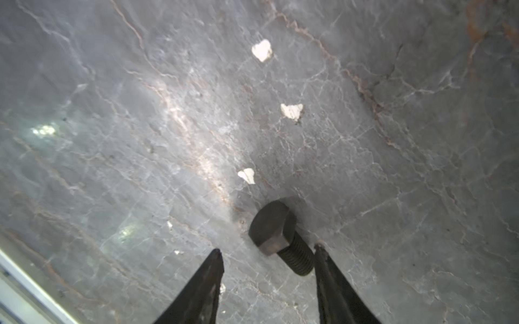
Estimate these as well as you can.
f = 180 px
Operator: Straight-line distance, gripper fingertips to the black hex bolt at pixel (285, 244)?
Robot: 0.014 metres away.
